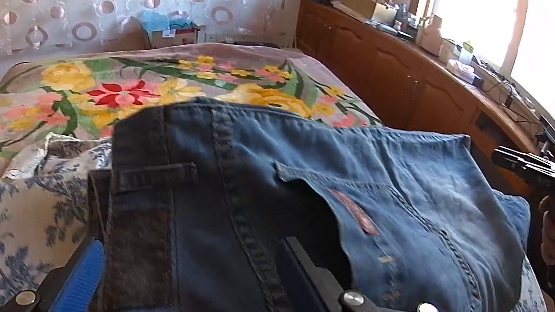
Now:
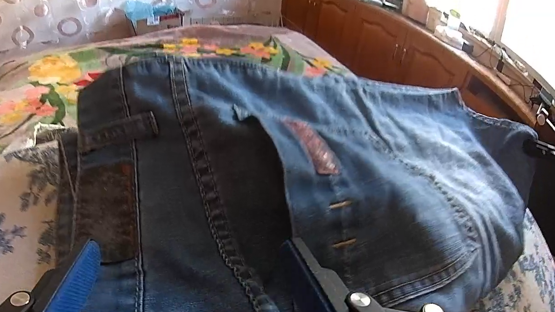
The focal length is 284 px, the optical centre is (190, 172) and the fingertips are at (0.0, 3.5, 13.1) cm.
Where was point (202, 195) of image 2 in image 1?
[243, 250]
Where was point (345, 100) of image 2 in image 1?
[371, 152]
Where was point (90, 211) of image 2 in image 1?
[123, 254]
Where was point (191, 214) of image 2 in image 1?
[229, 268]
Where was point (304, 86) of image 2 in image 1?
[336, 139]
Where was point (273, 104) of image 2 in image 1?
[308, 158]
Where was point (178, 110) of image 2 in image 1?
[220, 162]
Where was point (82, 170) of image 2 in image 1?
[114, 211]
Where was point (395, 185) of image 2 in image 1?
[419, 245]
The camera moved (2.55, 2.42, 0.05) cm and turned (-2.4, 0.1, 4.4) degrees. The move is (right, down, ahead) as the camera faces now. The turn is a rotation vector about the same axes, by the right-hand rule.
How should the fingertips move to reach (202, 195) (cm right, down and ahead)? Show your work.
Match in image 1: (243, 250)
Lens distortion: small
Corrected for the turn = (243, 250) rotated by (2.4, -0.1, -4.4) degrees = (247, 233)
Parallax in x = 247 - 202 = 45 px
Pixels from centre = 247 - 190 = 57 px
Depth = (focal length × move right - pixels from centre × move ahead) / parallax = (284 × 2.55 - 57 × 0.05) / 45 = (724.2 - 2.85) / 45 = 721.35 / 45 = 16.0 cm
Right of the camera = (x - centre x) × depth / focal length = (202 - 190) × 16.0 / 284 = 0.7 cm
Down from the camera = (y - centre y) × depth / focal length = (195 - 172) × 16.0 / 284 = 1.3 cm
Offset = (right, down, depth) - fingertips = (0.7, 1.3, 16.0) - (0.0, 3.5, 13.1) = (0.7, -2.2, 2.9) cm
Between the fingers? no
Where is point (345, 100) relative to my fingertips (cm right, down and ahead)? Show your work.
Match in image 1: (371, 152)
Lens distortion: too large to triangulate
Depth ≈ 21.7 cm
Right of the camera ≈ 13.7 cm
Down from the camera ≈ -6.4 cm
Offset = (right, down, depth) - fingertips = (13.7, -6.4, 21.7) - (0.0, 3.5, 13.1) = (13.7, -9.9, 8.6) cm
Between the fingers? no
